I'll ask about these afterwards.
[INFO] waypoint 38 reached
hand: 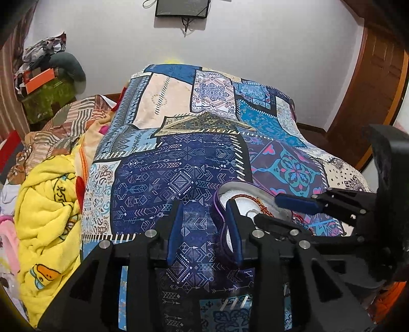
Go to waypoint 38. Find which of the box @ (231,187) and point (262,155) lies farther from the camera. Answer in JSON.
{"answer": "point (262,155)"}

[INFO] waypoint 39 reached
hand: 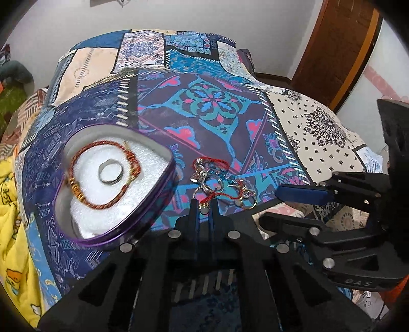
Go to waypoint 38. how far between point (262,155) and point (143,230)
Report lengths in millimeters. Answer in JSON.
{"answer_mm": 219}

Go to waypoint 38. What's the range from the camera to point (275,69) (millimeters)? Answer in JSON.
{"answer_mm": 1214}

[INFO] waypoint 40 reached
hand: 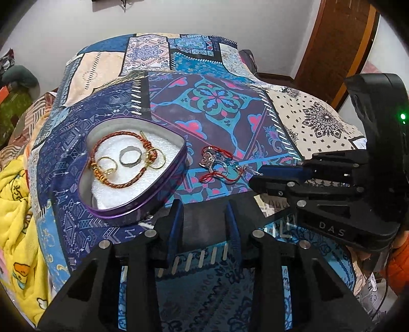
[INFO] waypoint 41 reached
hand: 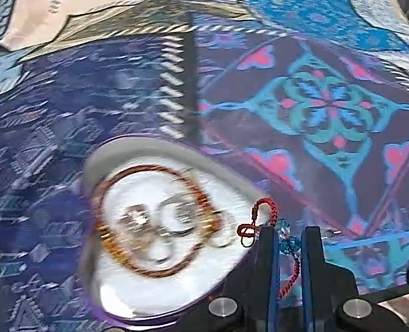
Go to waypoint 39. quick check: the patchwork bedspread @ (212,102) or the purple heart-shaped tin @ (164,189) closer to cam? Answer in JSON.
{"answer": "purple heart-shaped tin"}

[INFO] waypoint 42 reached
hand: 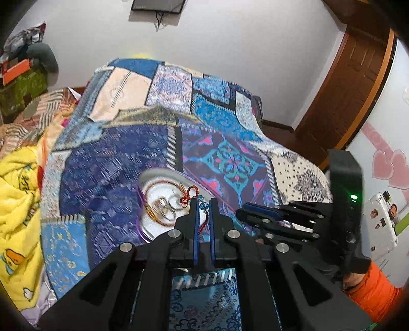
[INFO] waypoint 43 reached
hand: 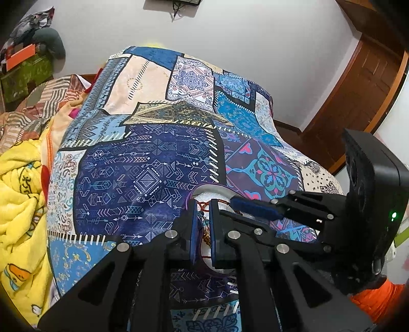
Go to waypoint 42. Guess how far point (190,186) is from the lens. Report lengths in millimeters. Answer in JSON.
{"answer_mm": 203}

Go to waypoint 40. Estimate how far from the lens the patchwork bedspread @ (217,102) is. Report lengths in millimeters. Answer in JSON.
{"answer_mm": 206}

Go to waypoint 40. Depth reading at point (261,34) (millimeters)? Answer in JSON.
{"answer_mm": 1148}

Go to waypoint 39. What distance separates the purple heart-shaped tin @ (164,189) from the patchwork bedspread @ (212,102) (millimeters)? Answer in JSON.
{"answer_mm": 130}

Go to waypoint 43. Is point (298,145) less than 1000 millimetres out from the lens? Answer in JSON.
{"answer": false}

